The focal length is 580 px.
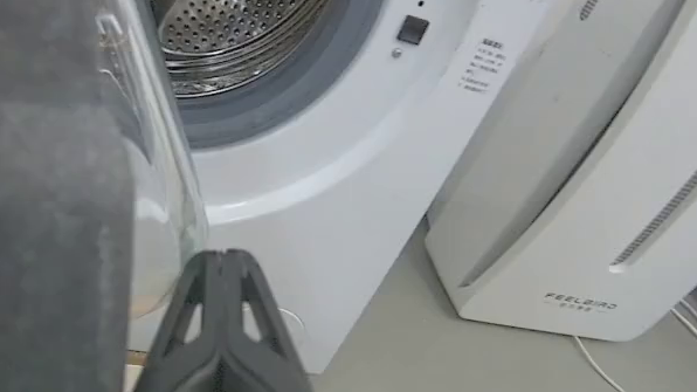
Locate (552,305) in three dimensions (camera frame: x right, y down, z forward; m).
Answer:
(0.326, 0.183, 1.005)

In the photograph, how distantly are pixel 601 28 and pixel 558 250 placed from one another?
32.0 centimetres

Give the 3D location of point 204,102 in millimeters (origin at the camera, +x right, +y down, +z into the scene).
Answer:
(-138, -89, 533)

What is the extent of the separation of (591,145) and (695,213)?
0.185 m

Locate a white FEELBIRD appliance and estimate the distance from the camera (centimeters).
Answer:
[662, 121], 80.1 centimeters

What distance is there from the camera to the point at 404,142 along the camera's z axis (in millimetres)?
558

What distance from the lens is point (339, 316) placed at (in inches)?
27.03

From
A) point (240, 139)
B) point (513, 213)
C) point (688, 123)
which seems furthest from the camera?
point (513, 213)

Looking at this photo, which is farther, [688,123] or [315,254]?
[688,123]

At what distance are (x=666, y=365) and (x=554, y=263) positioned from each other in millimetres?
435

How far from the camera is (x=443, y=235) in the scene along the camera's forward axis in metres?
1.109

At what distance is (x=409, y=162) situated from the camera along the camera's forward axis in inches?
22.43

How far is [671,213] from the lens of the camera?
0.912 m

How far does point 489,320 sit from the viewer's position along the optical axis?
1.017 meters

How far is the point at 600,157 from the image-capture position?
846 mm

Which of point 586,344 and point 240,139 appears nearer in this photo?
point 240,139

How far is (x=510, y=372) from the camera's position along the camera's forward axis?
0.970m

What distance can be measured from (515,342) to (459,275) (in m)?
0.147
